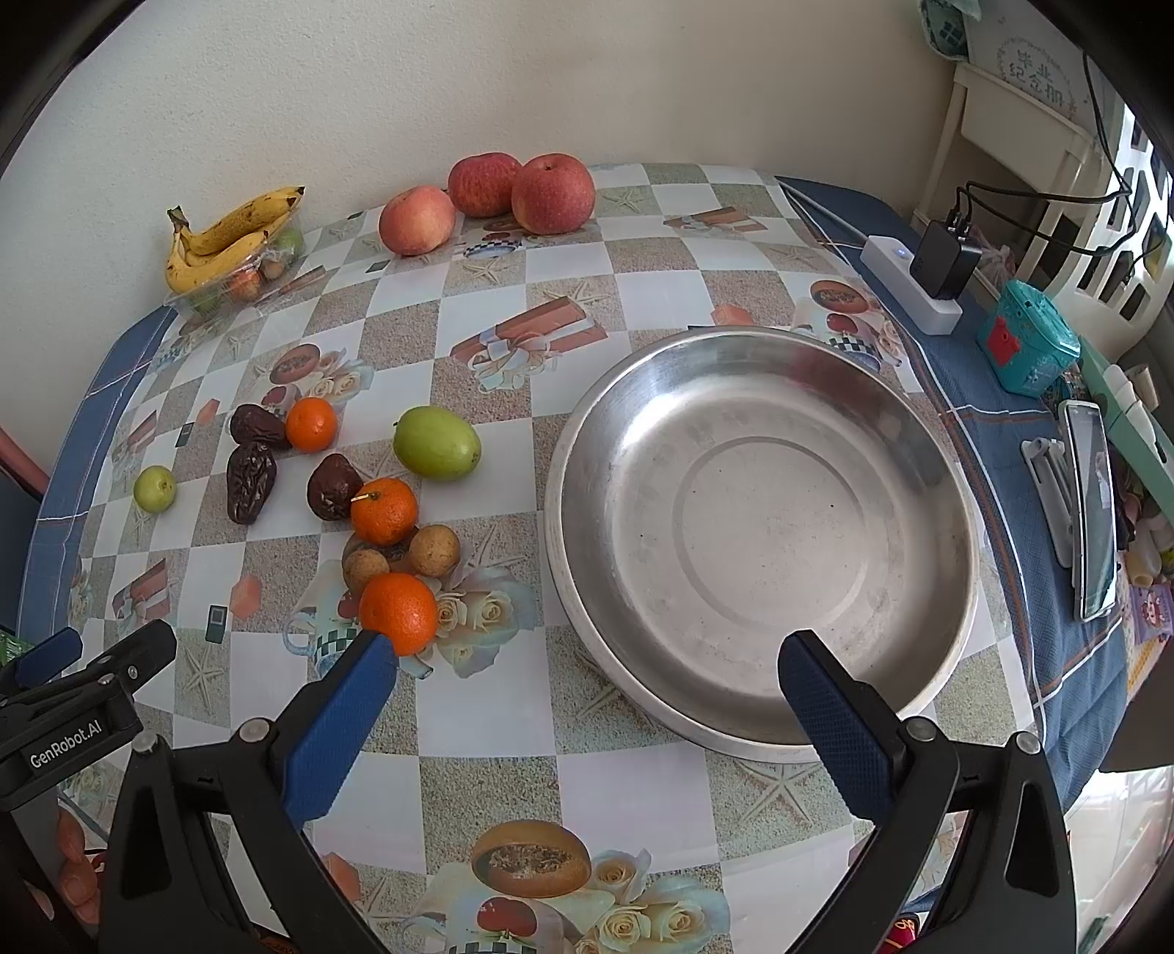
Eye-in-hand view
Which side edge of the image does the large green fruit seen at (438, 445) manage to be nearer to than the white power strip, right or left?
left
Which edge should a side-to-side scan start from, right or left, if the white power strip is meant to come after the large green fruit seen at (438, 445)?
left
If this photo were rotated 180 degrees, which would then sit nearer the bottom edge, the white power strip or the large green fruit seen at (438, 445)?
the white power strip
